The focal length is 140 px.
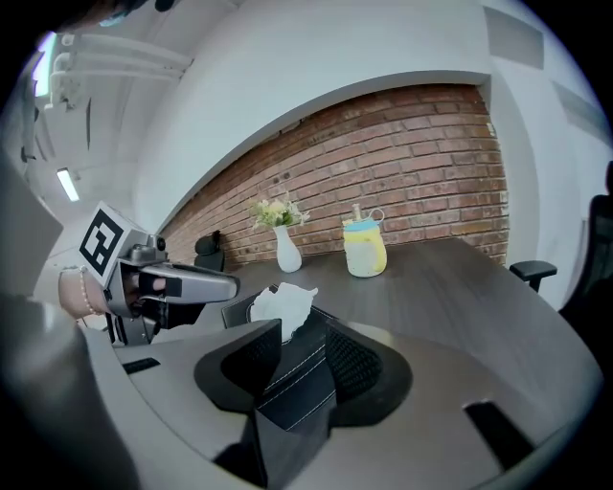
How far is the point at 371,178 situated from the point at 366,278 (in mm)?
435

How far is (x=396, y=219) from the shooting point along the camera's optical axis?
0.566m

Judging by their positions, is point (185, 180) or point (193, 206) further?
point (193, 206)

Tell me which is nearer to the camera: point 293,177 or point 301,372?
point 301,372

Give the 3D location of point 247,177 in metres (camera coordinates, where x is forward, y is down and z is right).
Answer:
(0.804, -0.437, -0.355)

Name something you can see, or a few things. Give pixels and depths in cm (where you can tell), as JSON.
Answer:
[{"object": "tissue", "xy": [281, 309]}, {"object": "box", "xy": [297, 368], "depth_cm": 10.8}]

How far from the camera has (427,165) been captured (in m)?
0.443

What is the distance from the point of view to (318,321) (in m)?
0.164

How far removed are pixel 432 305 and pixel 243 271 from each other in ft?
2.871

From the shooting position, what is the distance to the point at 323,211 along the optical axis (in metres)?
0.690

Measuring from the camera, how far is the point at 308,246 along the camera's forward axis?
30.76 inches

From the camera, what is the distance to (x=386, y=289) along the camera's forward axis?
32.7 centimetres

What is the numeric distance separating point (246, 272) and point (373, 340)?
0.818 m

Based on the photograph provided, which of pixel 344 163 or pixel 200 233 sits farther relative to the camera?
pixel 200 233

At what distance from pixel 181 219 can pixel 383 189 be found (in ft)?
6.131

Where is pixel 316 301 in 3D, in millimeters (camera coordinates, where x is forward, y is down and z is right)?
(368, 142, 30)

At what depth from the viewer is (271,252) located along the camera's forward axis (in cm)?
89.6

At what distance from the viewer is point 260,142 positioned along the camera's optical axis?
0.659 m
